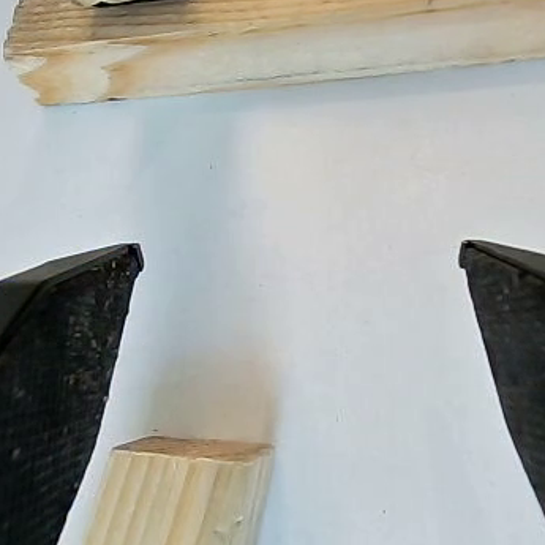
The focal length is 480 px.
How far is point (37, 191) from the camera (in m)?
0.17
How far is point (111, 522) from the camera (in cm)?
11.0
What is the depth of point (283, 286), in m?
0.14
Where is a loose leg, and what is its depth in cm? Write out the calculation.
Pixel: (172, 512)
Edges: (97, 504), (263, 504)
Size in pixels = 263 - 97 = 166 px
Physical size ~ 3.9 cm
Distance = focal length * physical size / size in pixels = 480 * 3.9 / 166 = 11.3 cm
